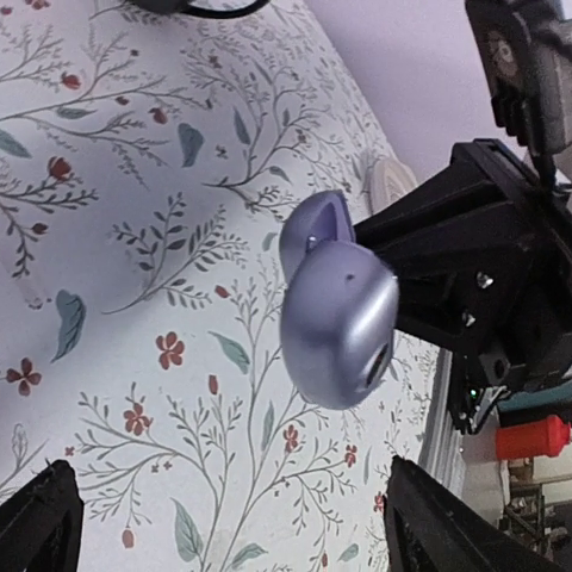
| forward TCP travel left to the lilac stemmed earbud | 0.022 metres |
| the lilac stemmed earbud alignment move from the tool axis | Right by 0.026 metres, then up by 0.043 metres |
